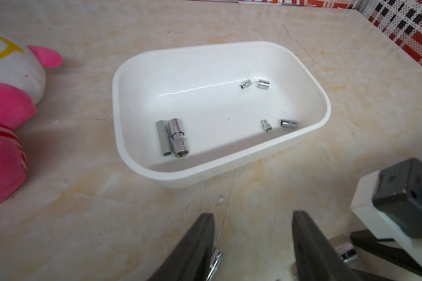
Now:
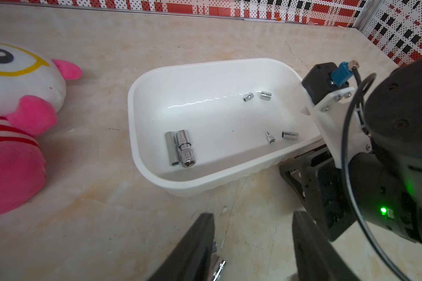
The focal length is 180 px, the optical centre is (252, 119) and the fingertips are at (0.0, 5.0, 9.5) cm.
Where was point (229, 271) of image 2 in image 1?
[227, 262]
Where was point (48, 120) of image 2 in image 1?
[25, 111]
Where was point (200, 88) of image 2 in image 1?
[193, 74]
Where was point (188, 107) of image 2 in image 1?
[181, 94]
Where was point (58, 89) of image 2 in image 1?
[35, 77]
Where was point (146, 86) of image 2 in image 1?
[133, 72]
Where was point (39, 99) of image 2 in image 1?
[12, 87]
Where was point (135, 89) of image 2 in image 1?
[120, 75]
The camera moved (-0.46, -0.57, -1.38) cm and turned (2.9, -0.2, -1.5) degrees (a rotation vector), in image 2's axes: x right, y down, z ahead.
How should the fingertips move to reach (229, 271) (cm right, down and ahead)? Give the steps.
Match in image 1: (227, 262)
Lens distortion: small
Without the rotation = (227, 262) rotated by (-2.9, 0.2, 1.5) degrees = (223, 277)
Parallax in x = 223 - 229 = -6 px, too small to triangulate
Estimated depth: about 18.4 cm
Right of the camera: about -2.3 cm
Down from the camera: about 14.7 cm
Offset = (right, down, depth) - fingertips = (-2.3, 14.7, 18.4) - (0.0, 5.0, 9.5) = (-2.3, 9.7, 8.9) cm
Would the fingertips close on that exact spot? no
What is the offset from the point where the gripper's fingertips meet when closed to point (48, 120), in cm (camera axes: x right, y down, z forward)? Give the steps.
Match in image 1: (25, 111)
Lens distortion: small
Without the rotation = (25, 111) rotated by (-2.9, 0.2, 1.5) degrees = (27, 114)
Parallax in x = 27 - 48 = -21 px
Pixels from centre = 27 - 252 = -225 px
Depth = (focal length * move right - pixels from centre * move ahead) / parallax = (180 * (-0.46) - (-225) * (-1.38)) / (-21) = (-82.8 - 310.5) / (-21) = -393.3 / (-21) = 18.7 cm
Right of the camera = (x - centre x) * depth / focal length = (48 - 252) * 18.7 / 180 = -21.2 cm
Down from the camera = (y - centre y) * depth / focal length = (120 - 119) * 18.7 / 180 = 0.1 cm
Offset = (right, down, depth) - fingertips = (-21.2, 0.1, 18.7) - (0.0, 5.0, 9.5) = (-21.2, -4.9, 9.2) cm
Would the fingertips close on that exact spot? no
